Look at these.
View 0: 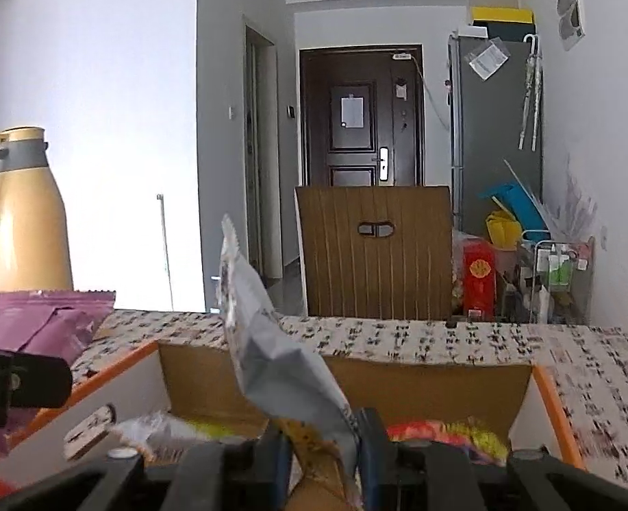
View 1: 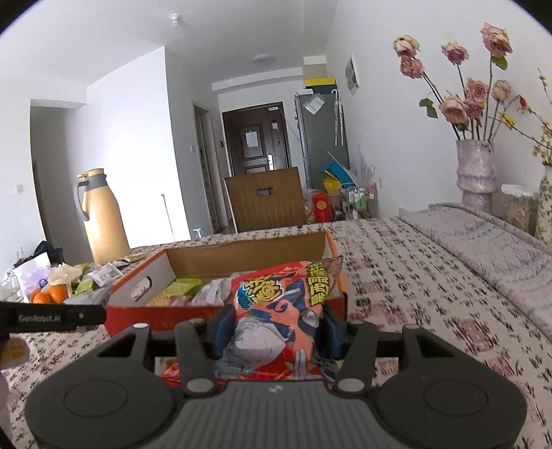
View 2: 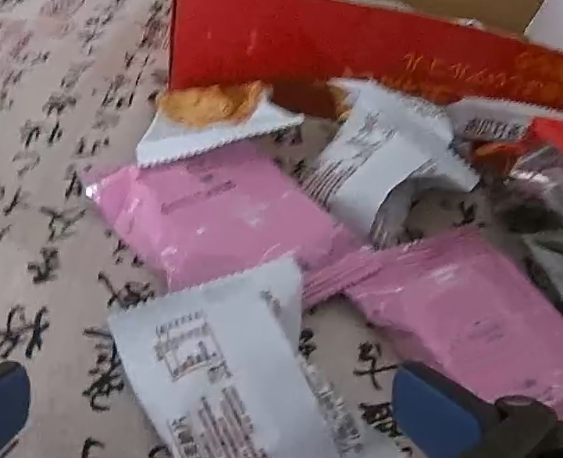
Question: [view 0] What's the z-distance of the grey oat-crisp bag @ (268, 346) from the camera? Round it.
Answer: The depth is 0.1m.

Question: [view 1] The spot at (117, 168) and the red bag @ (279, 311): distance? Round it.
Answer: The distance is about 3.4m.

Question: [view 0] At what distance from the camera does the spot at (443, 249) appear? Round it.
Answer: Roughly 1.2m.

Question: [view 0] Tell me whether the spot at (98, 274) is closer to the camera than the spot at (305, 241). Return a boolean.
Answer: False

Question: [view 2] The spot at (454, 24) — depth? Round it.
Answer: Somewhere near 0.3m.

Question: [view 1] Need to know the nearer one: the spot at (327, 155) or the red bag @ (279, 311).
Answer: The closer one is the red bag @ (279, 311).

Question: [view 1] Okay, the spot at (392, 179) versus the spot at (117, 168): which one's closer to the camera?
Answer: It looks like the spot at (392, 179) is nearer.

